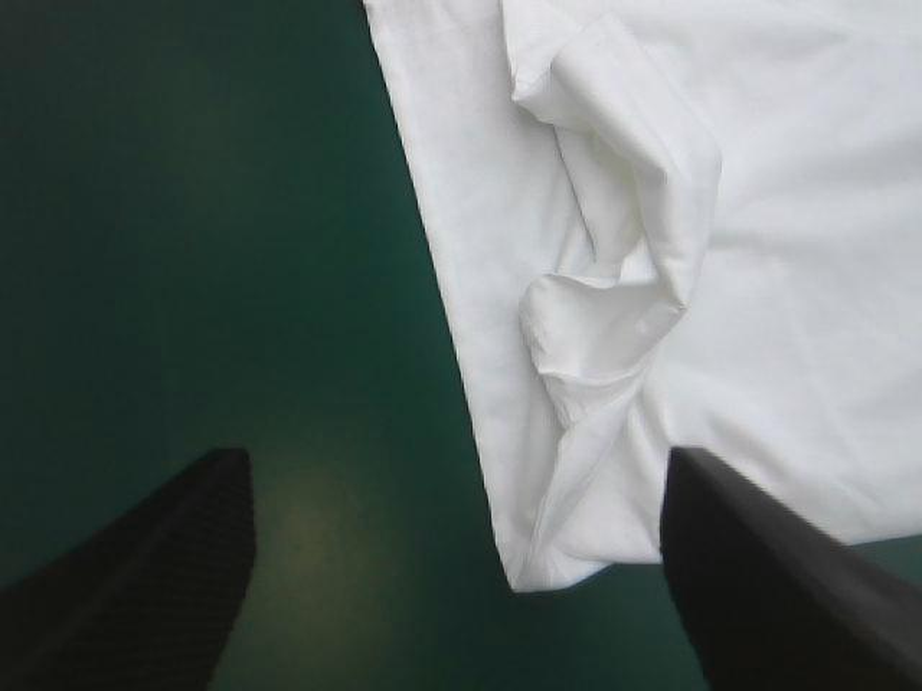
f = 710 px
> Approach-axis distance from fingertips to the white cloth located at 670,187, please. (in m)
0.184 m more.
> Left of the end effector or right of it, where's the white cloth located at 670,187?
For the white cloth located at 670,187, it's right.
